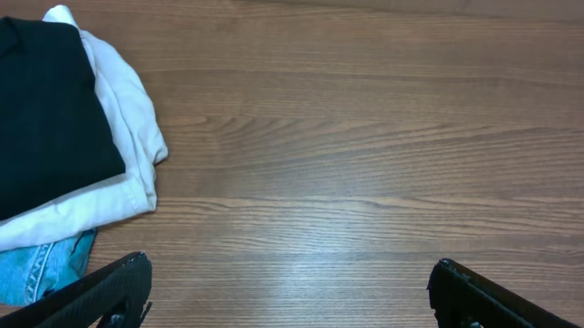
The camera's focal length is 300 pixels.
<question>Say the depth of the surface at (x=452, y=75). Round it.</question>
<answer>It's roughly 51 centimetres from the lens.</answer>
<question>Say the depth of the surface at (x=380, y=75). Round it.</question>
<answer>It's roughly 49 centimetres from the lens.</answer>
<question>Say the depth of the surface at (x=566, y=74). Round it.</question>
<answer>It's roughly 53 centimetres from the lens.</answer>
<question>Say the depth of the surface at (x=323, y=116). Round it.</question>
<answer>It's roughly 45 centimetres from the lens.</answer>
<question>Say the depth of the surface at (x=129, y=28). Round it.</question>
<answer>It's roughly 49 centimetres from the lens.</answer>
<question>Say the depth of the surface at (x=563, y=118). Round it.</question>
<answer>It's roughly 49 centimetres from the lens.</answer>
